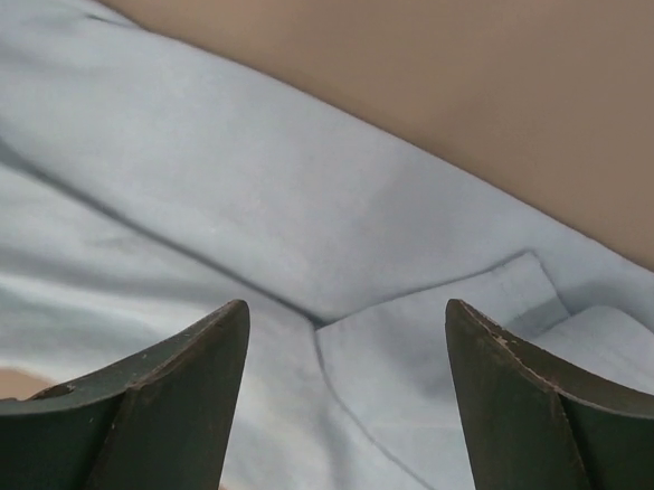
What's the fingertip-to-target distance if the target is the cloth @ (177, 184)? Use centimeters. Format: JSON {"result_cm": 14}
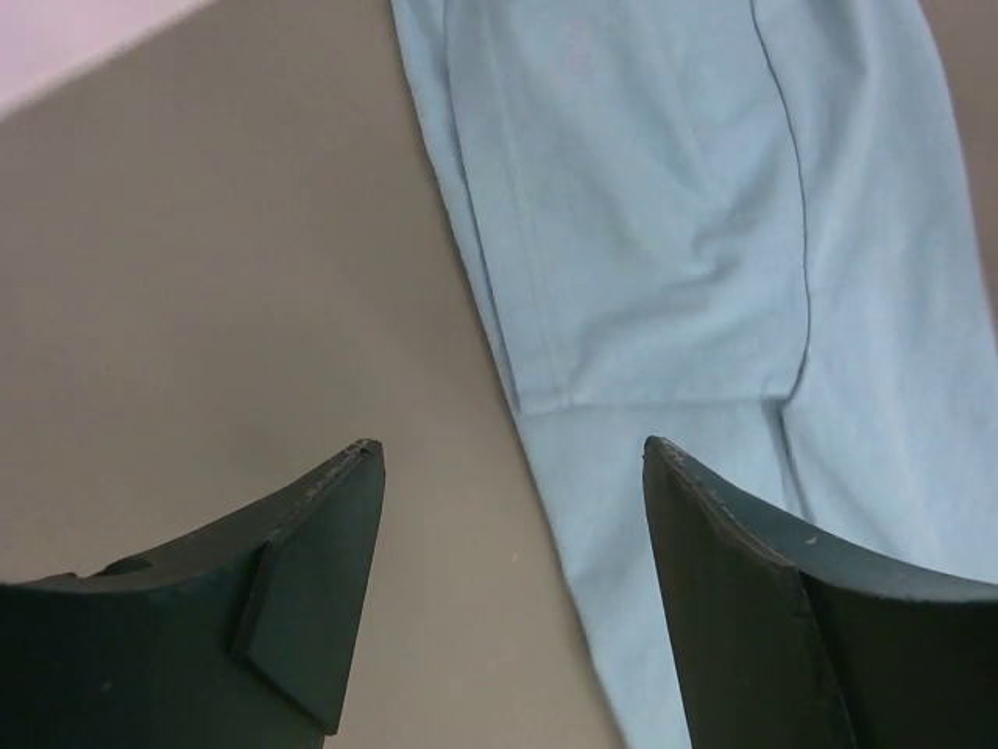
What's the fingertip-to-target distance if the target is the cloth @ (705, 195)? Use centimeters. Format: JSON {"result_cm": 18}
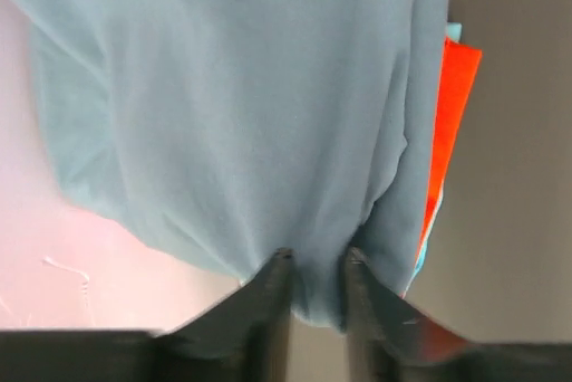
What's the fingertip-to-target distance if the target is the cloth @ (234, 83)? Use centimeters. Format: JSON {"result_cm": 7}
